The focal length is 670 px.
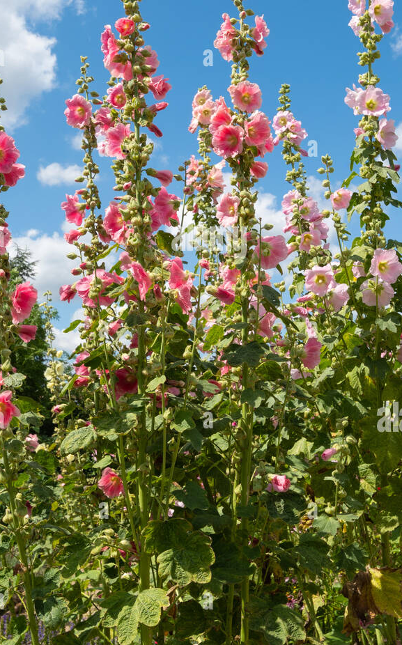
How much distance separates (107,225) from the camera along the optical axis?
7.25 feet

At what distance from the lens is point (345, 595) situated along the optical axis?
2.48m

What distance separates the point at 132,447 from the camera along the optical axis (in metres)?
2.13

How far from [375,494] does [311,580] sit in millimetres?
416

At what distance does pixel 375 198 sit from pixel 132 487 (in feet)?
4.86

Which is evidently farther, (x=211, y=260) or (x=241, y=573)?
(x=211, y=260)

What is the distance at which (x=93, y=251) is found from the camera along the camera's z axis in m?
2.31

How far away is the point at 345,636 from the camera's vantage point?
3240 mm

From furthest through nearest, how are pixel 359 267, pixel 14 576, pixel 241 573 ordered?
1. pixel 359 267
2. pixel 14 576
3. pixel 241 573

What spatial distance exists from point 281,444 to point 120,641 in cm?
94

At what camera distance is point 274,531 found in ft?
8.05

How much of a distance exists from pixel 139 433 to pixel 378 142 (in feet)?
5.10

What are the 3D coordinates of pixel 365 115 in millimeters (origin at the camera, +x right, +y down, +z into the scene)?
(696, -876, 2774)

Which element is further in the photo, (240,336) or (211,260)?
(211,260)

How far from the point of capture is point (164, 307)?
2.07 m

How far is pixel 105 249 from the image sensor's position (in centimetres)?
235

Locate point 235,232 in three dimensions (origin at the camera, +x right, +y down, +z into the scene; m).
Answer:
(0.12, -0.31, 2.28)

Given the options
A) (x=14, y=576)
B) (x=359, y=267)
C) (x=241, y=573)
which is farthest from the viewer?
(x=359, y=267)

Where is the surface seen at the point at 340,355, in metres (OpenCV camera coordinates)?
(0.56, 0.13, 2.72)

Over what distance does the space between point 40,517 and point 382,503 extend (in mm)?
1233

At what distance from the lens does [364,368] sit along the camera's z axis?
254 centimetres

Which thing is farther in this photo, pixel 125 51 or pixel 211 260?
pixel 211 260

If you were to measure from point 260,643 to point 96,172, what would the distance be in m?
1.68
